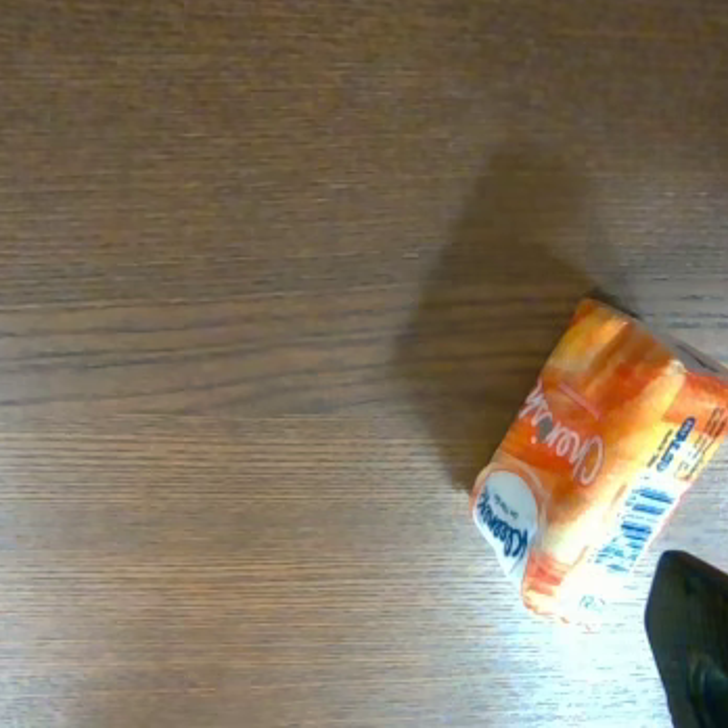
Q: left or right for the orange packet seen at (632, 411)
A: Right, that's it.
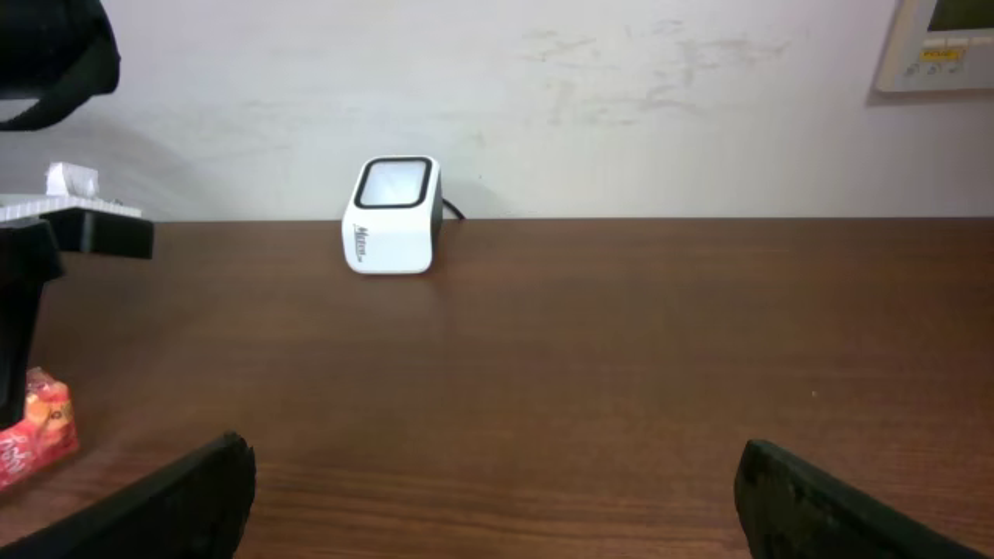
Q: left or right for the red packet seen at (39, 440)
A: Left, that's it.
